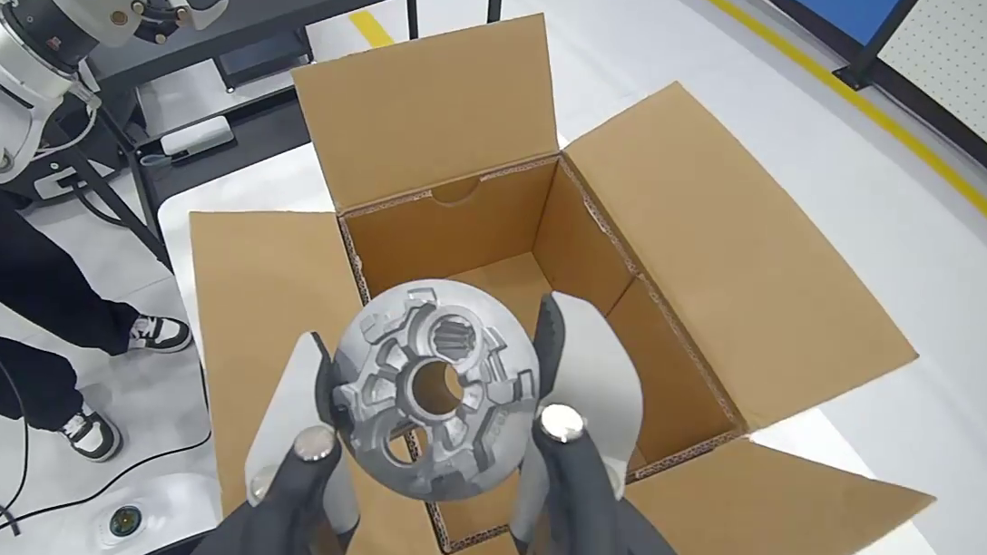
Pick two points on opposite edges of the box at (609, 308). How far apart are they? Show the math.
Real size: about 53.1 cm
Opposite edges: (191, 223), (895, 367)
Size in the image = sqrt((895 - 191)^2 + (367 - 223)^2) = 719 px
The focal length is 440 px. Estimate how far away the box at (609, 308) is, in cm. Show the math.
Depth = focal length * real size / size in the image = 440 * 53.1 / 719 = 32.5 cm
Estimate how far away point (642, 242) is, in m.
0.37
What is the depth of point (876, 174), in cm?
154.1
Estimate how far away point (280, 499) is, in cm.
7.6
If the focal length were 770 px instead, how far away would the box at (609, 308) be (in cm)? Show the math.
Depth = focal length * real size / size in the image = 770 * 53.1 / 719 = 56.9 cm
